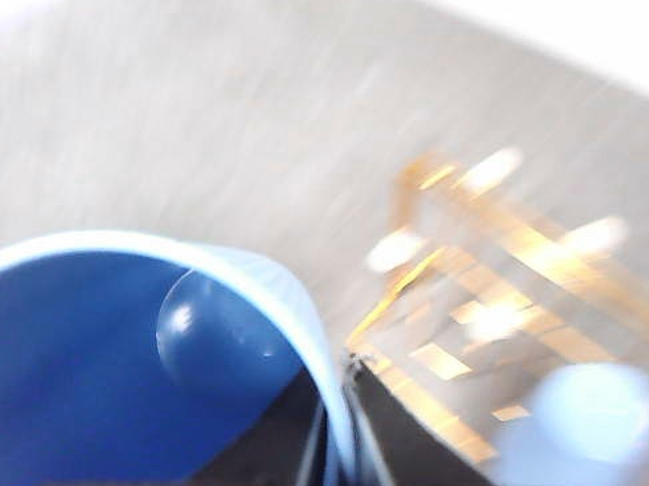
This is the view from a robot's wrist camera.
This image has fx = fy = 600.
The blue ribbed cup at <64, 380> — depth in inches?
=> About 6.0 in.
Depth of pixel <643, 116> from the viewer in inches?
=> About 25.4 in.
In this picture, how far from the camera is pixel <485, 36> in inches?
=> About 29.0 in.
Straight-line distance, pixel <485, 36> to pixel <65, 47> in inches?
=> About 20.3 in.
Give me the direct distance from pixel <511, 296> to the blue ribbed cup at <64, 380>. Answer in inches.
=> About 17.4 in.
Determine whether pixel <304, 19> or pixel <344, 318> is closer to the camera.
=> Pixel <344, 318>.
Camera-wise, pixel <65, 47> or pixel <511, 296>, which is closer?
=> Pixel <511, 296>.
